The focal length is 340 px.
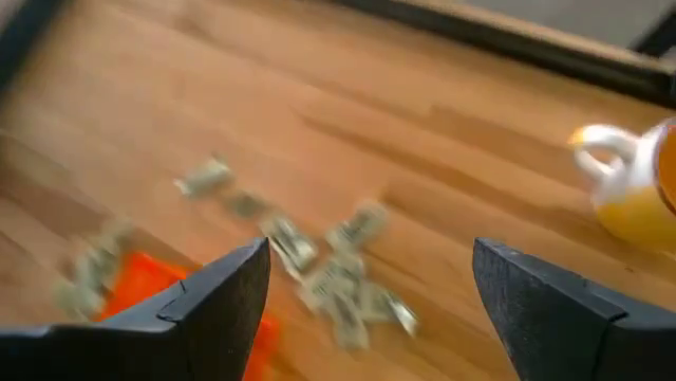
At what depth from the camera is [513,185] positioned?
0.307 m

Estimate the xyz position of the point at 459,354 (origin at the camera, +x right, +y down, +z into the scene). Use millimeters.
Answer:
(99, 136, 287)

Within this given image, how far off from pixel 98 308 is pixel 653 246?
0.504m

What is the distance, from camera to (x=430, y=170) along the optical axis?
32.4 cm

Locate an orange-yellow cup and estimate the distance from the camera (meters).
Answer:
(634, 181), 0.219 meters

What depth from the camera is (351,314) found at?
0.307 metres

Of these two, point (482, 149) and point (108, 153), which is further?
point (108, 153)

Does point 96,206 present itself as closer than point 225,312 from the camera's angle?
No

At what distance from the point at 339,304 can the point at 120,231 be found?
0.257m

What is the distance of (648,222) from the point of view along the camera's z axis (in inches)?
8.70

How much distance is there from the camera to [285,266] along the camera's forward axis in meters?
0.330

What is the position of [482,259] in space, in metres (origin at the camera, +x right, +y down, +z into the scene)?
(0.042, 0.020, 0.102)

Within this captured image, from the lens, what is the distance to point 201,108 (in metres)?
0.388

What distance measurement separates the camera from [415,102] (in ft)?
1.117

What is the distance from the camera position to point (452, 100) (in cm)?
33.4

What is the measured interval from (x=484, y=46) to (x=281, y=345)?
34.6cm

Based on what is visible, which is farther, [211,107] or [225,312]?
[211,107]

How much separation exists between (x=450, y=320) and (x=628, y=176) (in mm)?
169
